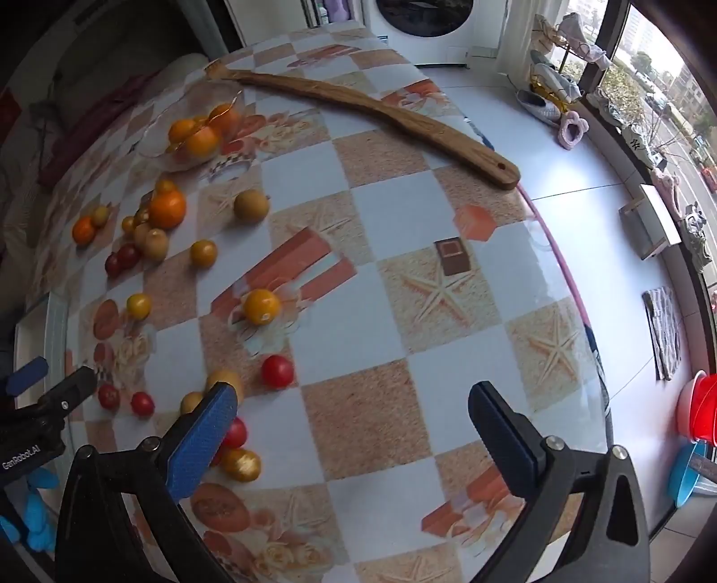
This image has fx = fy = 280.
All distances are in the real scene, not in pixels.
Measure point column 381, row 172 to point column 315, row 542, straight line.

26.9 centimeters

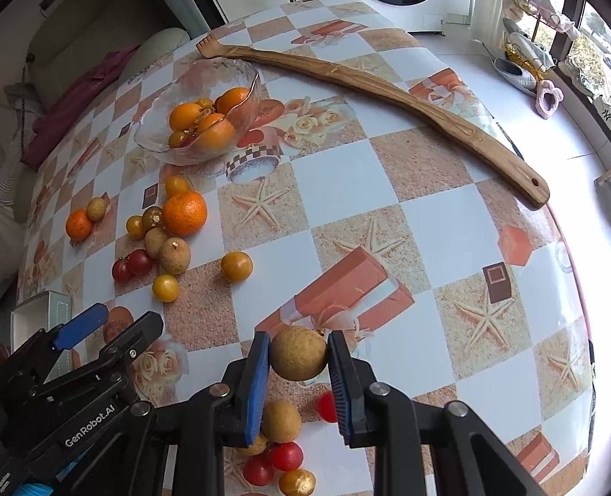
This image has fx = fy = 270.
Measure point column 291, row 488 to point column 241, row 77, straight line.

34.9 centimeters

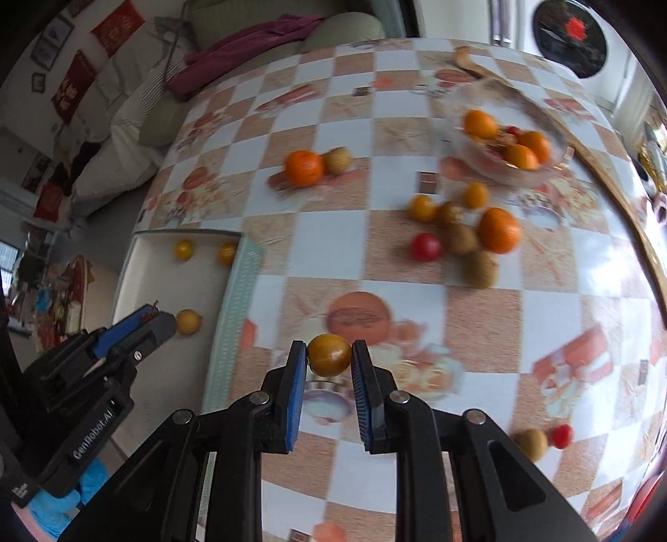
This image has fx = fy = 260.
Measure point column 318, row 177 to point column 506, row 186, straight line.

17.9 centimeters

